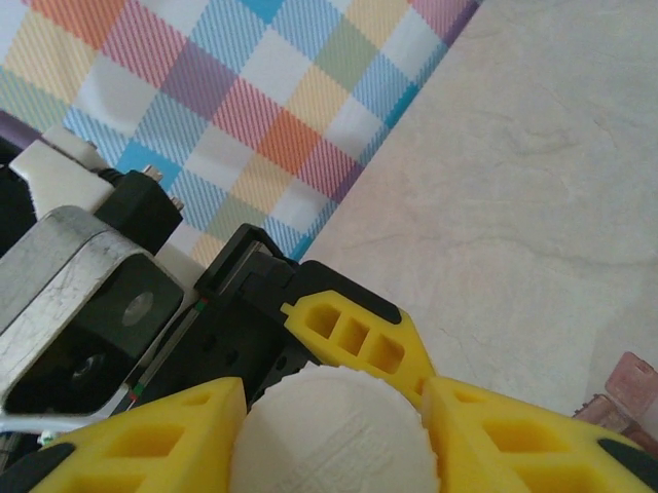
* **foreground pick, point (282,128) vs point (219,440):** point (219,440)
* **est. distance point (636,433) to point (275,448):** 29.7 centimeters
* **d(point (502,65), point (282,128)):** 35.1 centimeters
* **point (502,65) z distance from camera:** 54.8 centimeters
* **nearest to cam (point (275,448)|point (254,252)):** point (275,448)
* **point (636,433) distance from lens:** 26.4 centimeters
